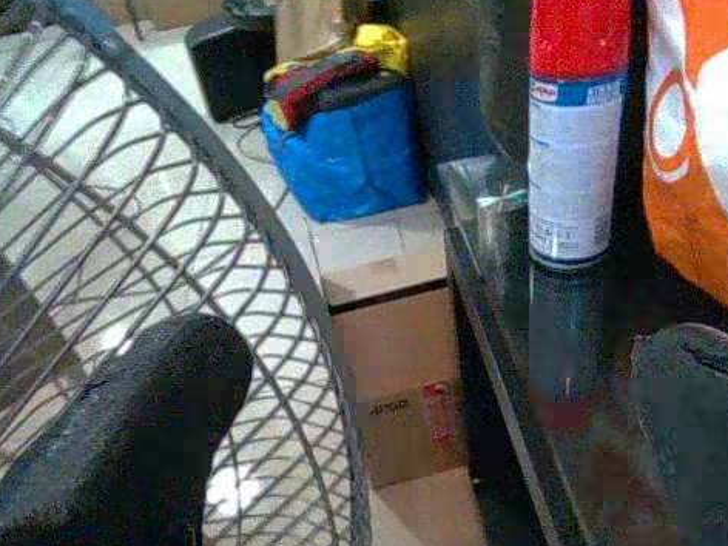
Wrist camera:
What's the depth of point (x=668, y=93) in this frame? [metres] 0.336 metres
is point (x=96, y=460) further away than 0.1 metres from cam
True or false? false
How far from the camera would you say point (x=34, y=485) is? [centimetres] 6.0 centimetres
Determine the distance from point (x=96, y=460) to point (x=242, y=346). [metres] 0.040 metres
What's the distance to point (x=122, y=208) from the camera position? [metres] 0.187 metres
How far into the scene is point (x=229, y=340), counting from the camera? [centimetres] 9.7 centimetres
